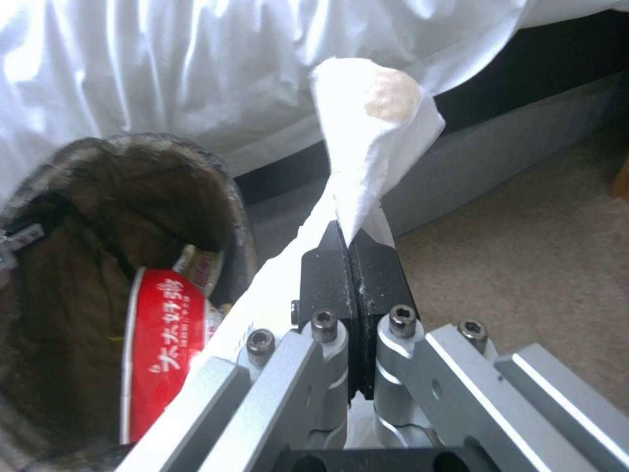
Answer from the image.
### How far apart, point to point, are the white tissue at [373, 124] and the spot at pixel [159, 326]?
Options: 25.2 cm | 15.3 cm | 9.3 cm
25.2 cm

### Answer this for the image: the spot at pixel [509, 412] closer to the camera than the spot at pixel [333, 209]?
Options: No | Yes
Yes

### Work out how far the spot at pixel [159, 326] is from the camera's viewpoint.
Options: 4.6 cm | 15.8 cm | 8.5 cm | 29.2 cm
29.2 cm

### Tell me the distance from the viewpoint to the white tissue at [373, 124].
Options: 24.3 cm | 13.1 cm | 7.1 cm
13.1 cm

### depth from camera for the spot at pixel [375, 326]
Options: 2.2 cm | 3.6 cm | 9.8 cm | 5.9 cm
9.8 cm

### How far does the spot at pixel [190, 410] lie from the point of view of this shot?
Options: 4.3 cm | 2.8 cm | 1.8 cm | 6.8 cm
6.8 cm

